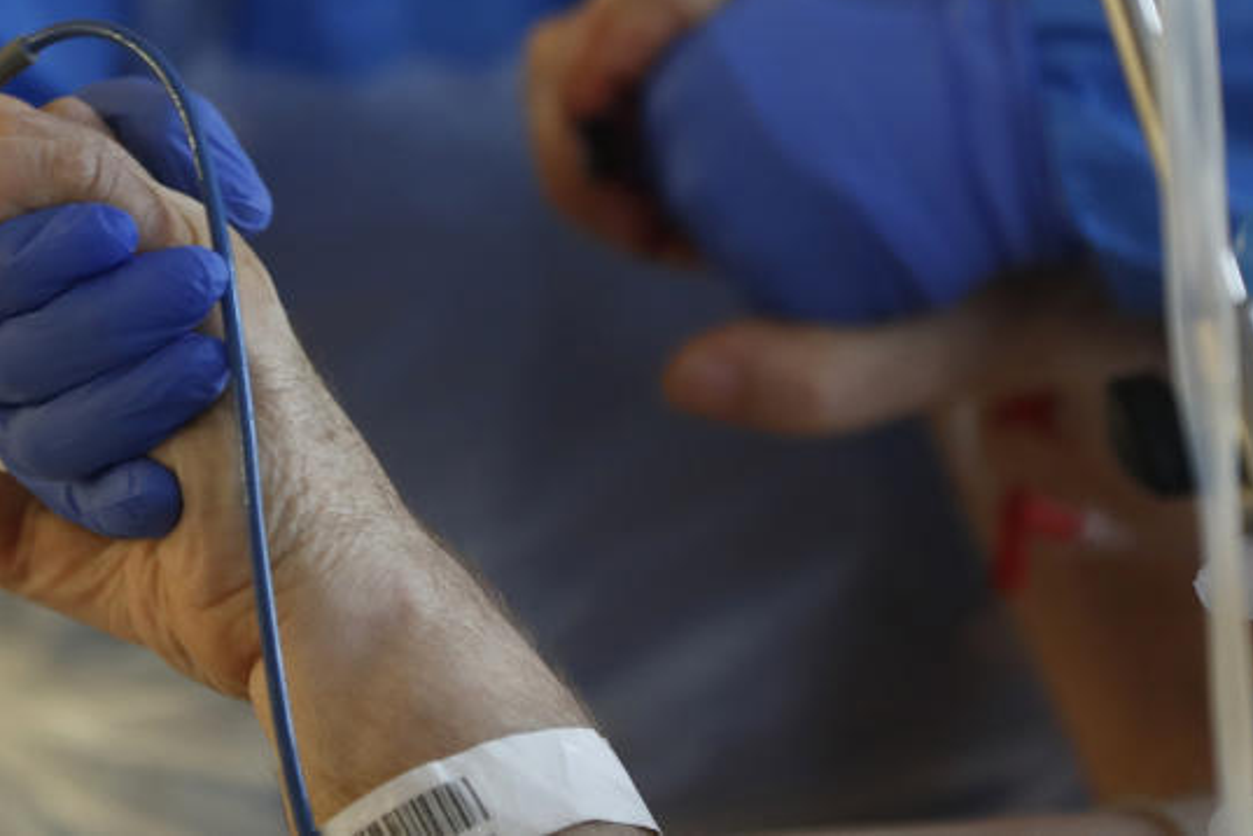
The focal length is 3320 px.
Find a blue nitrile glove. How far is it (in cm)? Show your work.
Pixel: (94, 325)
Edges: (47, 503), (159, 87)
Size in the image = √((159 − 47)² + (503 − 87)²) = 431 px
Physical size ≈ 10.0 cm
Depth = focal length × physical size / size in the image = 3320 × 10.0 / 431 = 77.0 cm
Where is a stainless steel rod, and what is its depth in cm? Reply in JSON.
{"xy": [1137, 50], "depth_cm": 79.5}
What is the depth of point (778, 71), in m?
1.12
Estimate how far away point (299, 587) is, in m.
0.76
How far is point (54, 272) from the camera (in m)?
0.76
